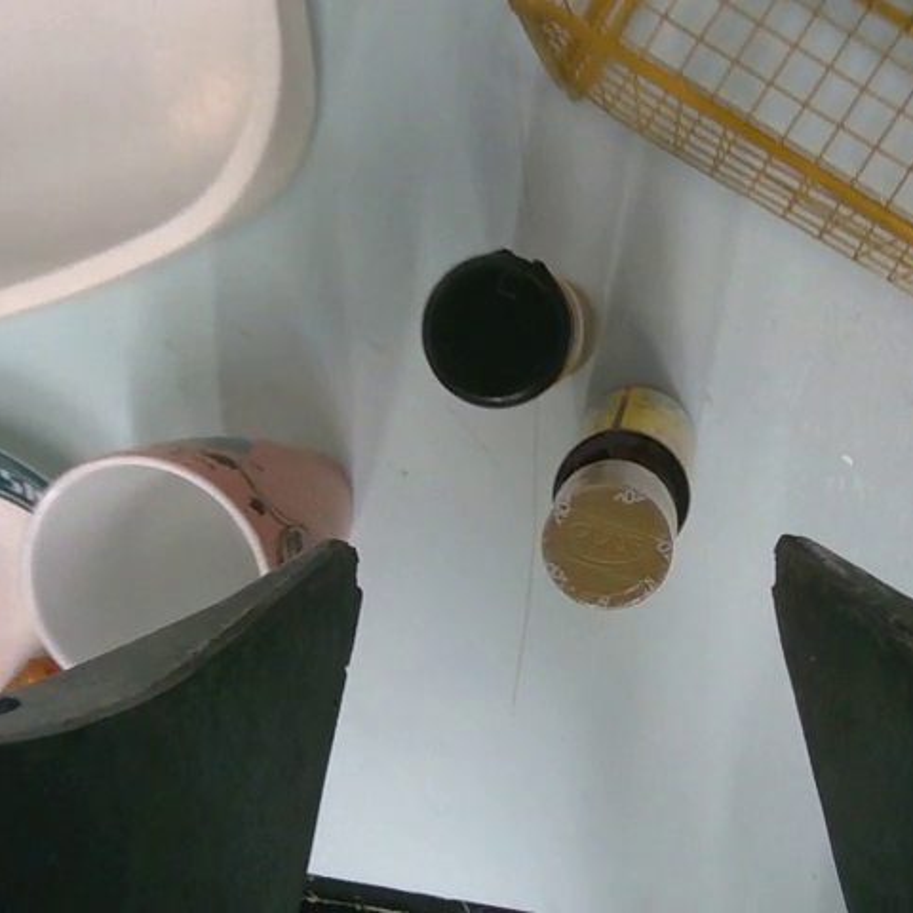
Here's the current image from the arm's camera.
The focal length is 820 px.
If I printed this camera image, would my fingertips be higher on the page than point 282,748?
yes

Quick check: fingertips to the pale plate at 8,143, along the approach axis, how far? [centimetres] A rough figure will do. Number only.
23

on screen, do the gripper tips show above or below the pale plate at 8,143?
below

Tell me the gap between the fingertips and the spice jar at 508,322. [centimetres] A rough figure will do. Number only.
9

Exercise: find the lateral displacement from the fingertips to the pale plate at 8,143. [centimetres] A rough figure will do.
23 left

